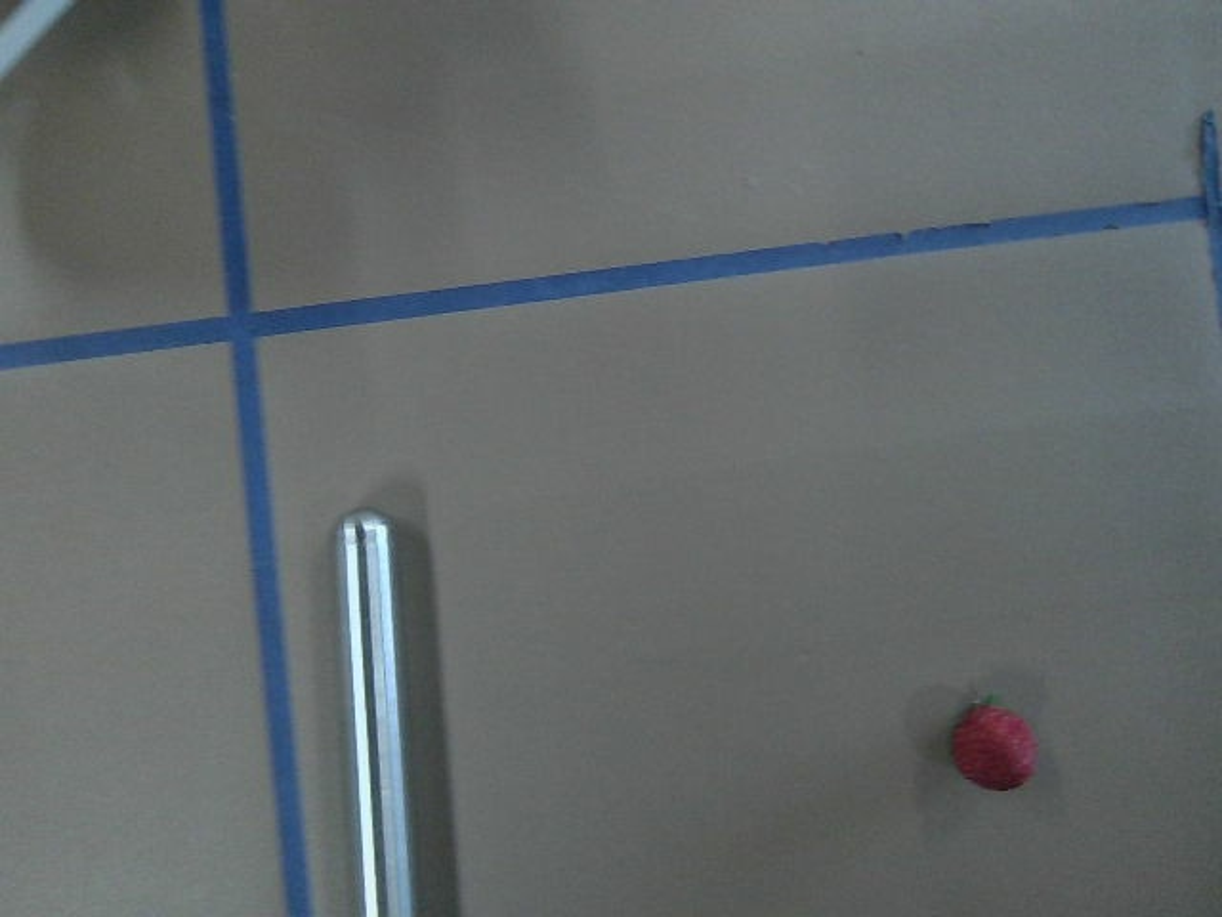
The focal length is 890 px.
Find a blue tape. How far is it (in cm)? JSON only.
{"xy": [804, 256], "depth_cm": 36.0}
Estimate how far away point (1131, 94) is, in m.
0.368
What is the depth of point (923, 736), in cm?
35.6
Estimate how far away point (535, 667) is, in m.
0.349
